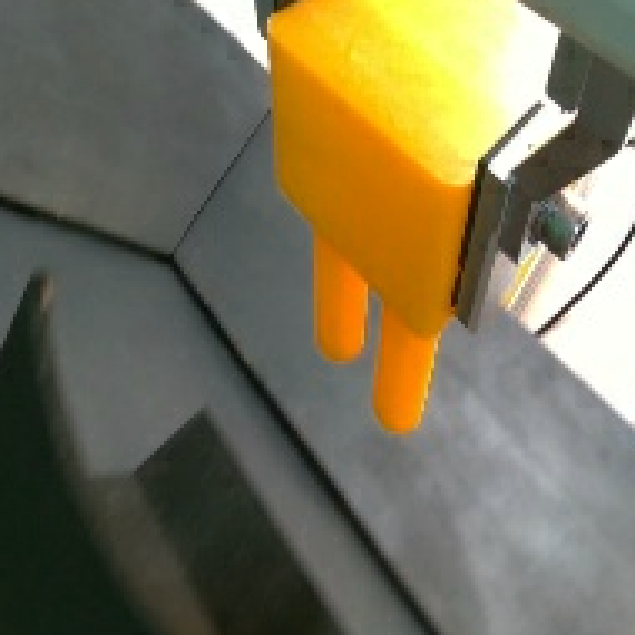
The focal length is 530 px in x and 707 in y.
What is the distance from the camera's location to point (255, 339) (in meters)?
0.43

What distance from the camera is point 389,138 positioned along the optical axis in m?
0.11

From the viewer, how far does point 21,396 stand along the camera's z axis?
0.557ft

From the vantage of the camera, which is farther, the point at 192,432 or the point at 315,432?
the point at 315,432

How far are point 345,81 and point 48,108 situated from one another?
0.35 metres

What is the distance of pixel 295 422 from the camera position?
385 millimetres

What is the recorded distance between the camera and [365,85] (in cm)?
12.2

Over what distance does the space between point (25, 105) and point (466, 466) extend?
0.37m

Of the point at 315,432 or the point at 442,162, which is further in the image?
the point at 315,432

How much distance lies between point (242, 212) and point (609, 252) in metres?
0.36

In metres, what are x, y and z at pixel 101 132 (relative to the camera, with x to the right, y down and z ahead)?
(-0.172, -0.112, 0.427)

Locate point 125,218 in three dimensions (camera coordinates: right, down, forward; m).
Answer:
(-0.158, -0.061, 0.442)

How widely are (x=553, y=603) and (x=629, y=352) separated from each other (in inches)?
9.37

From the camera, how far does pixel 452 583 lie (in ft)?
1.06

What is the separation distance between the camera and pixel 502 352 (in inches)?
16.45

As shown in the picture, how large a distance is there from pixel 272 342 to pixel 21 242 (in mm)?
181

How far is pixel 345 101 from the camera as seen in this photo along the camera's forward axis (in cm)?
12.1

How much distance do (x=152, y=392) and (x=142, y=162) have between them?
197 mm

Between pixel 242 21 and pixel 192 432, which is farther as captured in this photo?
pixel 242 21

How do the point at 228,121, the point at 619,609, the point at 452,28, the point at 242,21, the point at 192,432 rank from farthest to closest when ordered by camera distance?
the point at 242,21 > the point at 228,121 > the point at 619,609 > the point at 192,432 > the point at 452,28

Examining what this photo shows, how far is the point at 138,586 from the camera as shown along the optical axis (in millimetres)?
135

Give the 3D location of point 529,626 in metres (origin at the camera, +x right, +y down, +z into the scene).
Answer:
(0.129, 0.141, 0.310)

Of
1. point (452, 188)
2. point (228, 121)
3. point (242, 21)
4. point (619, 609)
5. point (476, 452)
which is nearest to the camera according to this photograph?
point (452, 188)
